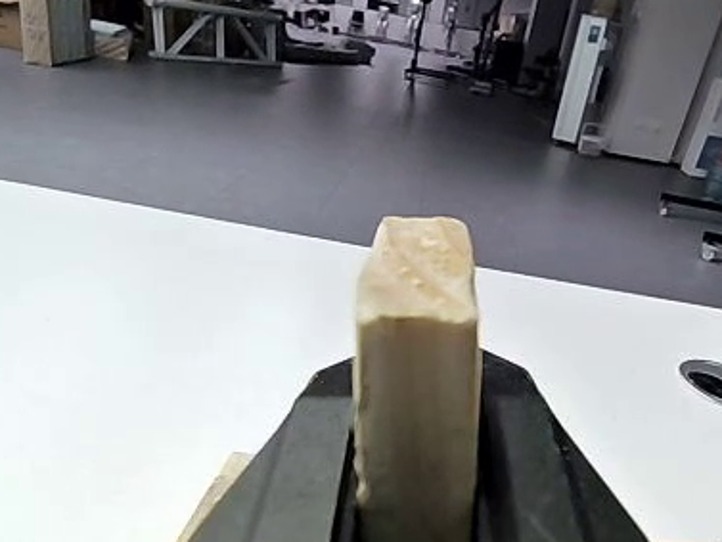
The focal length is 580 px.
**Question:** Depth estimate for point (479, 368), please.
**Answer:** 0.060 m

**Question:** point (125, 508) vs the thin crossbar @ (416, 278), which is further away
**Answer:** point (125, 508)

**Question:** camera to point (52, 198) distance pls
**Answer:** 0.481 m

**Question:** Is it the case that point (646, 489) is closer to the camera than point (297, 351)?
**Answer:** yes

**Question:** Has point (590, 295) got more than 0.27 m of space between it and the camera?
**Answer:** yes

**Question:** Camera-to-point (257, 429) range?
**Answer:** 0.261 m

